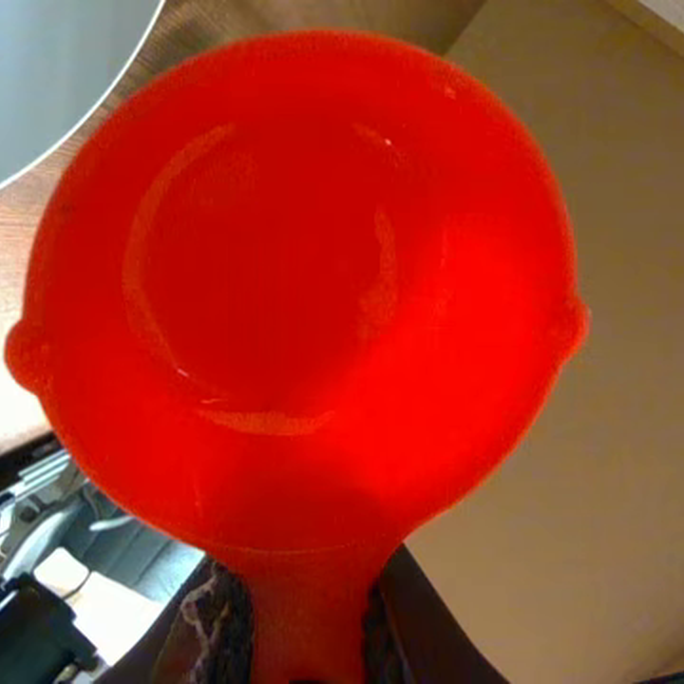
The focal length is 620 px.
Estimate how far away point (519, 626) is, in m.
0.929
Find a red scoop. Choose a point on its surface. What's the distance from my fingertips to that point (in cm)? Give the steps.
Where the fingertips would meet: at (314, 561), depth ≈ 9.5 cm
Red scoop: at (295, 335), depth ≈ 9.0 cm
Ahead = object depth - fingertip depth = 9.0 - 9.5 = -0.5 cm
Right of the fingertips ≈ -0.3 cm
Down from the fingertips ≈ -3.5 cm
Total distance = √(ahead² + right² + down²) = √((-0.5)² + (-0.3)² + (-3.5)²) = 3.5 cm
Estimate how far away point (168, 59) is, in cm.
31.9
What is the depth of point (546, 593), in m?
0.910
